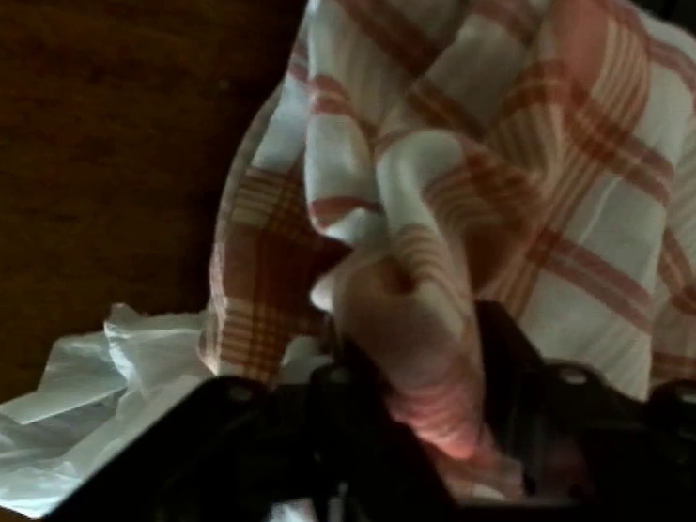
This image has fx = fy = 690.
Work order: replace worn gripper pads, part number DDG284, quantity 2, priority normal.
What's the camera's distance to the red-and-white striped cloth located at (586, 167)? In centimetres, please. About 17.5 centimetres.
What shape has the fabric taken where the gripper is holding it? It is bunched up into an irregular, folded shape that narrows between the gripper's fingers.
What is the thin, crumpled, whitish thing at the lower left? It looks like a piece of thin white plastic or paper, perhaps a bag.
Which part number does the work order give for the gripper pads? The part number for the gripper pads is DDG284.
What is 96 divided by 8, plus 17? 96 divided by 8 is 12, and adding 17 gives 29.
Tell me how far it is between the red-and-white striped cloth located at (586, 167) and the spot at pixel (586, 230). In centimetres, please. About 1.5 centimetres.
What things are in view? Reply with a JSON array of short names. ["striped cloth", "crumpled white plastic or paper", "dark wooden surface", "black gripper"]
